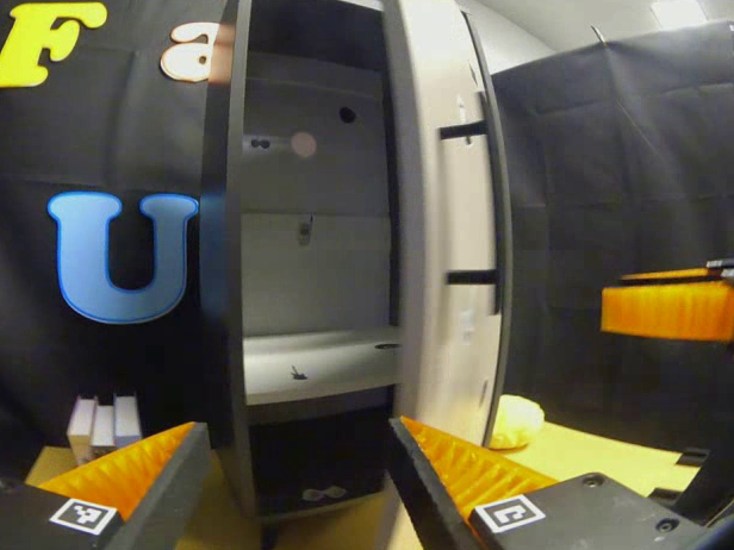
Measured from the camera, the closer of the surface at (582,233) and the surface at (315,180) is the surface at (315,180).
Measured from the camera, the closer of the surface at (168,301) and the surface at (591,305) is the surface at (168,301).
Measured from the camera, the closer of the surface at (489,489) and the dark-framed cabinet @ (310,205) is the surface at (489,489).
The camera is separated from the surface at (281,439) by 602 millimetres.
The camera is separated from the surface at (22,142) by 486 millimetres.
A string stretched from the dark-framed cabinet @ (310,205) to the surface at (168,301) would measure 359 millimetres.
